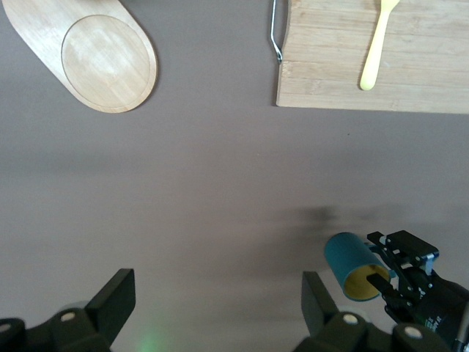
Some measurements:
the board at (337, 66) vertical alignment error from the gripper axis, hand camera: Up: 0.204 meters.
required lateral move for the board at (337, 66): Right.
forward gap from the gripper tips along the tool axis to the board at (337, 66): 0.267 meters.
